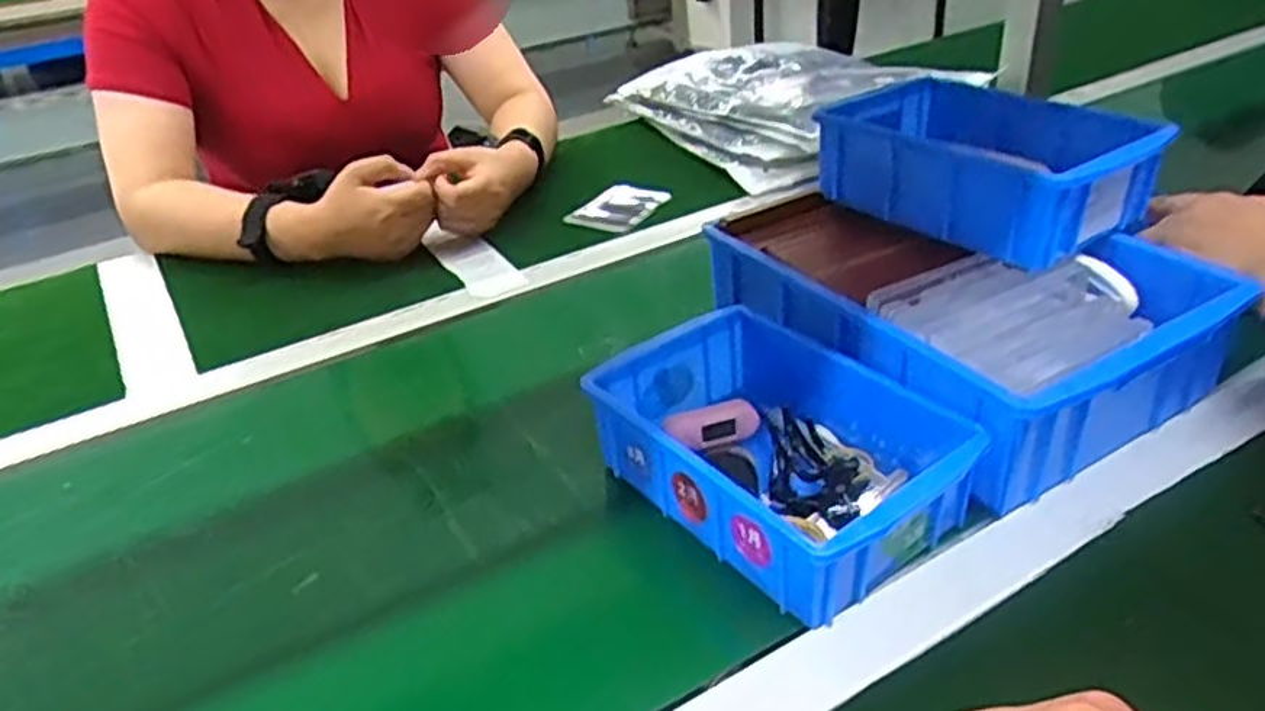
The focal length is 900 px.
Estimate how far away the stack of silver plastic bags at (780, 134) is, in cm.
104.9
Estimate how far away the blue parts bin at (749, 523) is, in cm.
51.8
